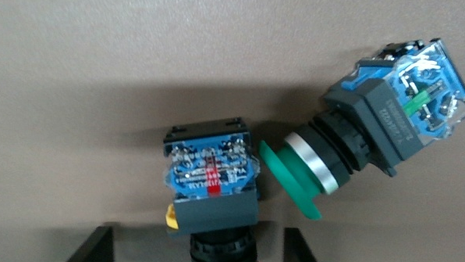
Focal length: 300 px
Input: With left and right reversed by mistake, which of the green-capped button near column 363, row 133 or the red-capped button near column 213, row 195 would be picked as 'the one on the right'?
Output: The red-capped button.
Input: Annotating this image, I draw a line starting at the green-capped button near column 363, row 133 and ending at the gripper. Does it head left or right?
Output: Left.
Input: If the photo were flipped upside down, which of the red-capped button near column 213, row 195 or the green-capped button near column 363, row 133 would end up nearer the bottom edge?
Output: The green-capped button.
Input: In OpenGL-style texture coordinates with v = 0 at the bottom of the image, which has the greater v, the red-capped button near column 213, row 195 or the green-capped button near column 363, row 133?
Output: The green-capped button.
